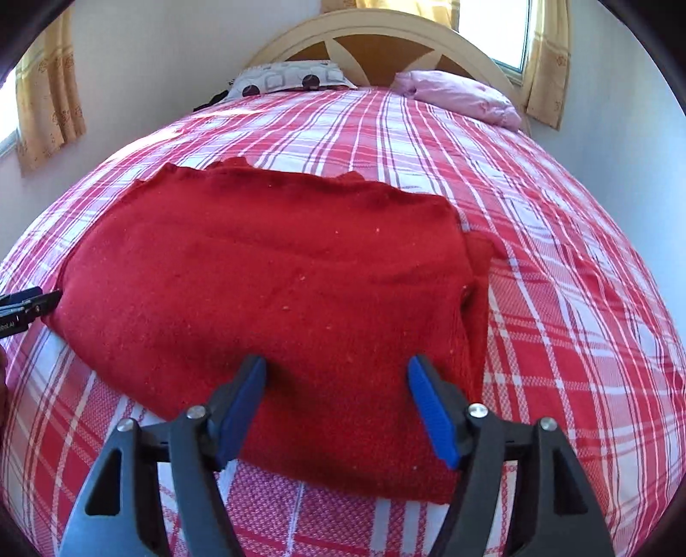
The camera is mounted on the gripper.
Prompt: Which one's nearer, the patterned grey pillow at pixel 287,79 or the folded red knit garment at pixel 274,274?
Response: The folded red knit garment

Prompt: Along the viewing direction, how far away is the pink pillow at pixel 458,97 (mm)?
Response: 773 millimeters

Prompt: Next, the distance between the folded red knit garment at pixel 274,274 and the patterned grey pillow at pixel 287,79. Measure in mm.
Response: 1203 millimeters

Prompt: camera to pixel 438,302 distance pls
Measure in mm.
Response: 146 millimeters

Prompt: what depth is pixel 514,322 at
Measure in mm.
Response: 162 millimeters

